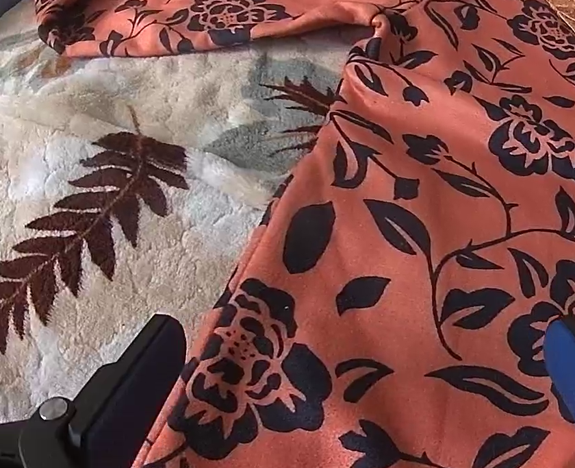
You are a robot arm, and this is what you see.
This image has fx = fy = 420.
<question>Work out how far the spot at (355, 364) is from the camera's viewpoint. [centimeters] Digits only.</question>
<answer>15.1</answer>
<question>Estimate depth: the spot at (220, 316). [centimeters] Digits only.</question>
<answer>16.0</answer>
<question>If you measured straight from the spot at (355, 364) to the spot at (507, 46) with a ruler, what would you get, in centimeters? Digits only.</question>
<answer>23.4</answer>
<question>Is the gap between the camera and the spot at (114, 294) smaller than 44 cm? Return a boolean.</question>
<answer>true</answer>
<question>Q: distance between the spot at (433, 105) and the spot at (114, 294), in centimeters? Digits only.</question>
<answer>18.7</answer>
<question>From this vantage point, how far off is the spot at (163, 5), in centimeters? Digits only.</question>
<answer>28.1</answer>
